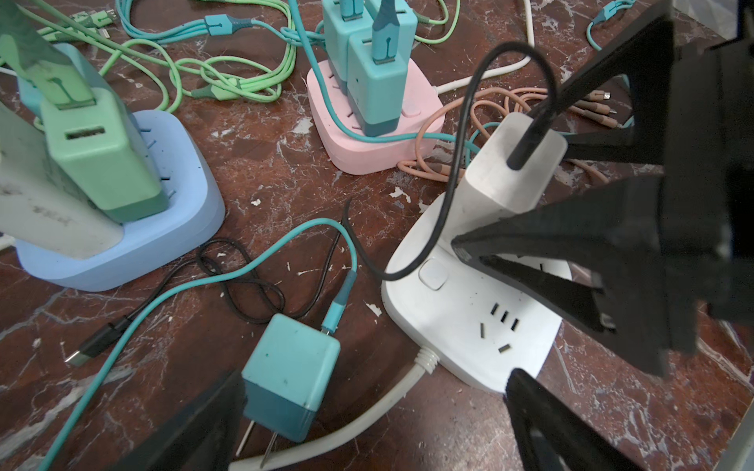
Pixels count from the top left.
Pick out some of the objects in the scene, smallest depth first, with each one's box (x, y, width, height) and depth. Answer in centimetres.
green charger: [40, 88, 129, 135], 11.0 cm
teal charger: [242, 314, 98, 128], 13.0 cm
white power strip: [382, 196, 189, 196], 14.4 cm
black cable: [66, 232, 274, 135], 14.7 cm
teal charger: [347, 29, 61, 108], 15.9 cm
teal charger: [322, 0, 51, 94], 16.7 cm
teal charger: [365, 0, 53, 64], 17.7 cm
pink power strip: [306, 60, 139, 115], 19.2 cm
green cable: [21, 0, 275, 102], 23.5 cm

